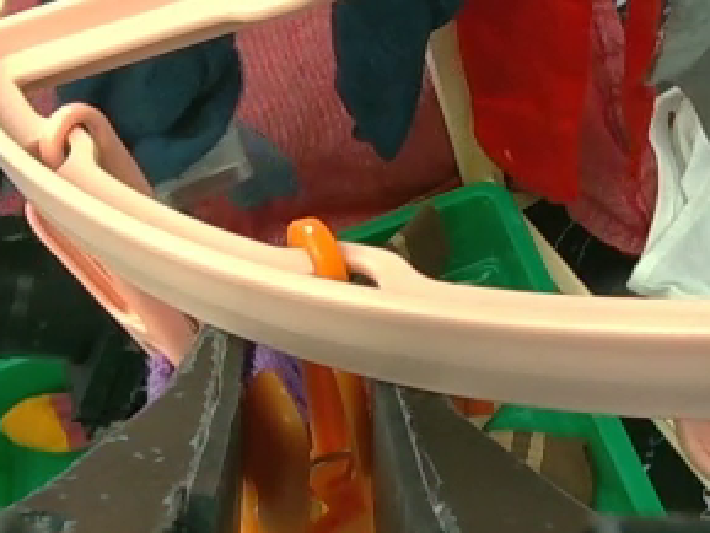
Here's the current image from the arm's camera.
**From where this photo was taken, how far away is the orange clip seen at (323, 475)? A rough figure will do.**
14 cm.

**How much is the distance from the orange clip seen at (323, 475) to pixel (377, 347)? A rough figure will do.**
3 cm.

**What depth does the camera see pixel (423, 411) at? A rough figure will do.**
11 cm.

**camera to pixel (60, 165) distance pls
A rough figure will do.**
15 cm.

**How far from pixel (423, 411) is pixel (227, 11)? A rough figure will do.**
9 cm.

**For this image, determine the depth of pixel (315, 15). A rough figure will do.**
57 cm.

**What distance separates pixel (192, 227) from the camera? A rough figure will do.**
13 cm.

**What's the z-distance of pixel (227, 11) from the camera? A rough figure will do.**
17 cm.

